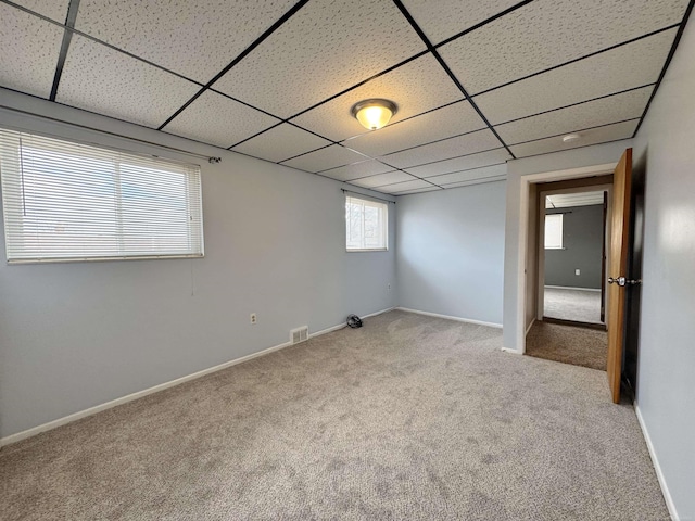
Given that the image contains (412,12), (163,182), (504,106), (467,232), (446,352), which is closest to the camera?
(412,12)

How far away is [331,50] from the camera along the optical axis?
1.41 metres

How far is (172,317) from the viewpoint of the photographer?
2549mm

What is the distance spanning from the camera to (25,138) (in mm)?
1853

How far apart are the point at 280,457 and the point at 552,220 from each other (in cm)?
943

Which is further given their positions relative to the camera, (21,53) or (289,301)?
(289,301)

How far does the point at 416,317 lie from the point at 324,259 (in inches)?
81.9

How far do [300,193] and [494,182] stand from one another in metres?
3.00

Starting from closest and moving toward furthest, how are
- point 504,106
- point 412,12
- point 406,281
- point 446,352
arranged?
point 412,12 < point 504,106 < point 446,352 < point 406,281

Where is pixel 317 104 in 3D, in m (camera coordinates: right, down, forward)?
(-0.21, -1.11, 1.95)

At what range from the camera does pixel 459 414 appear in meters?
2.09

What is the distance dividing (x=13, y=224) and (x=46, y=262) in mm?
293

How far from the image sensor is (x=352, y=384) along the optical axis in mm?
2555

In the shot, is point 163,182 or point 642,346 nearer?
point 642,346

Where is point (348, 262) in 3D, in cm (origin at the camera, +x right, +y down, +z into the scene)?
(1, 3, 444)

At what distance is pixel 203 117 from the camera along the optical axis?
7.11 feet

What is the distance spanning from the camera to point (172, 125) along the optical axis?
7.57 ft

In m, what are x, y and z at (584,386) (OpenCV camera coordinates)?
(2.14, 1.14, 2.47)

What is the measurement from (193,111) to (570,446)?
346 centimetres

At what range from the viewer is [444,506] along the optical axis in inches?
53.1

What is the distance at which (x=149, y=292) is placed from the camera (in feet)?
7.91

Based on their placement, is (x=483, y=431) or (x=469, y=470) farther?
(x=483, y=431)

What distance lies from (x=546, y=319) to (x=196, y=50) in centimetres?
582
